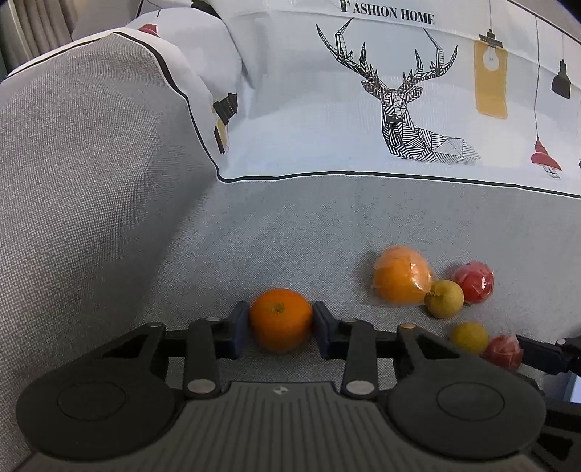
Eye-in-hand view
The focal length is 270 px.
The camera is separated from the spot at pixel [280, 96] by 288 millimeters.
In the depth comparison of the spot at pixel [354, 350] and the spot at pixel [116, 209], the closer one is the spot at pixel [354, 350].
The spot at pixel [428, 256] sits 189 millimeters from the camera.
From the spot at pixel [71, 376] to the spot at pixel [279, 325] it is 101 millimeters.
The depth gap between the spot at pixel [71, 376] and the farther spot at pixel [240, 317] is 70 millimeters.
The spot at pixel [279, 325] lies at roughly 134 millimeters from the camera.
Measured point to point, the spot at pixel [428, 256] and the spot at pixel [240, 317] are 151 millimeters apart.
